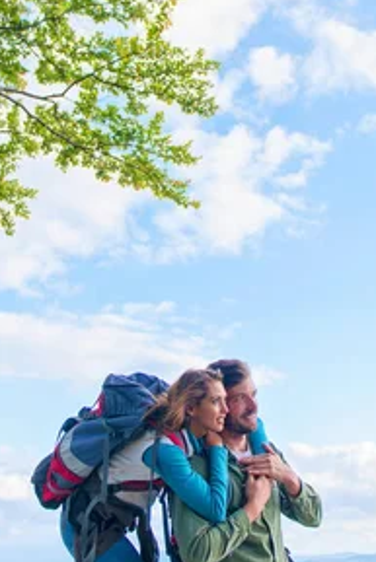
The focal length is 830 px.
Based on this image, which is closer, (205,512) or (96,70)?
(205,512)

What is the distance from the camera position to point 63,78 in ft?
44.5

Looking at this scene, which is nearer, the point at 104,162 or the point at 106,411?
the point at 106,411

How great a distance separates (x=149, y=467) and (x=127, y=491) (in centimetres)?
59

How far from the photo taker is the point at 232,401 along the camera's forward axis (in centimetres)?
490

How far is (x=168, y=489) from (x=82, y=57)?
9.96 metres

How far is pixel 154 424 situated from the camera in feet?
16.7

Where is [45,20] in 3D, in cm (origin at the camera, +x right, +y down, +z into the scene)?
(-223, -411, 1297)

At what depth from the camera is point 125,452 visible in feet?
17.9

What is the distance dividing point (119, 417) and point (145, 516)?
2.20ft

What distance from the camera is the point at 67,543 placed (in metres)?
5.97

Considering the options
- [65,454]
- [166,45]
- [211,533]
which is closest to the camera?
[211,533]

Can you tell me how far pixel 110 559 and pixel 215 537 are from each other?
155 centimetres

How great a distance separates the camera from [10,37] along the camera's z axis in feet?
44.1

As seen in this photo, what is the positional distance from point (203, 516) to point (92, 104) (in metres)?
10.5

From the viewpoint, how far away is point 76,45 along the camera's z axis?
13.3 metres

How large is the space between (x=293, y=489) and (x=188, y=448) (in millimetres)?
671

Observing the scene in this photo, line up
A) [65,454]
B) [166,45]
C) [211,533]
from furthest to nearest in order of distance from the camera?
[166,45]
[65,454]
[211,533]

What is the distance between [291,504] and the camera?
489 centimetres

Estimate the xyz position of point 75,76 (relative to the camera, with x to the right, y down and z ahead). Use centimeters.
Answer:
(-185, -336, 1354)

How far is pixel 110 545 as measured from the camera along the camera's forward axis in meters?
5.54

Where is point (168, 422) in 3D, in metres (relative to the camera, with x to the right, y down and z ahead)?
(-0.10, 0.77, 4.56)

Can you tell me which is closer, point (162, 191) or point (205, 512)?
point (205, 512)
